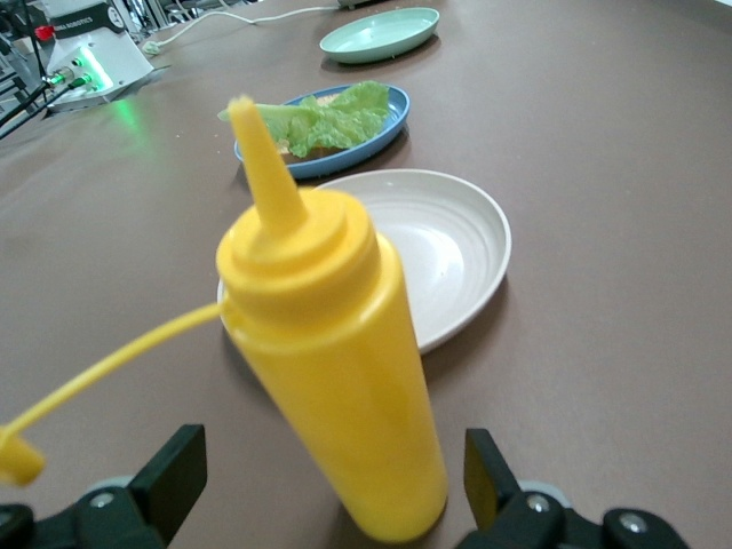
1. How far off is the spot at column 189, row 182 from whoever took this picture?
0.508 m.
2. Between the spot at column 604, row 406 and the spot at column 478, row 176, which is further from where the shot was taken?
The spot at column 478, row 176.
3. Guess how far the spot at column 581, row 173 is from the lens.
0.351 m.
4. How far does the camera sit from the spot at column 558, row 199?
0.333 m.
